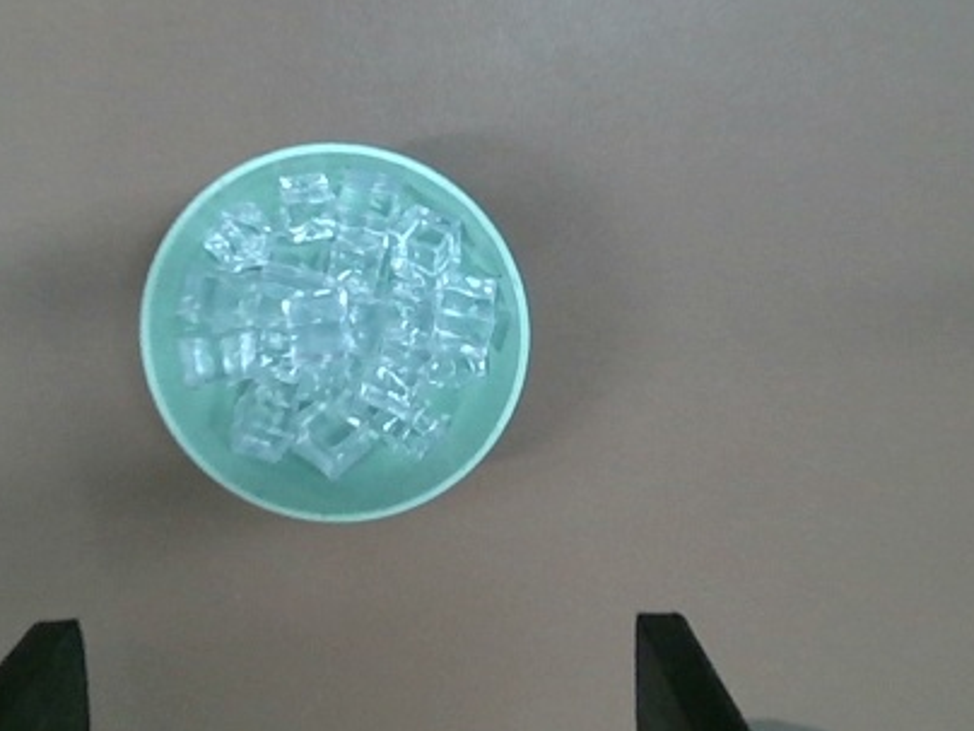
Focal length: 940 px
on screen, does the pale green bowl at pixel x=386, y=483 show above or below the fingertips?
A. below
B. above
B
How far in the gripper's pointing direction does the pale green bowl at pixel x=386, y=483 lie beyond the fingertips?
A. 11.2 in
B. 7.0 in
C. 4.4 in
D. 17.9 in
B
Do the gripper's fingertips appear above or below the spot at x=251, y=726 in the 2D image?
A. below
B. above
B
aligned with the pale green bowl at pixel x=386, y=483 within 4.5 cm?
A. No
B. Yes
B
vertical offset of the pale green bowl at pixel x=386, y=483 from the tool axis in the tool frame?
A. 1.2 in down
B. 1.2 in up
A
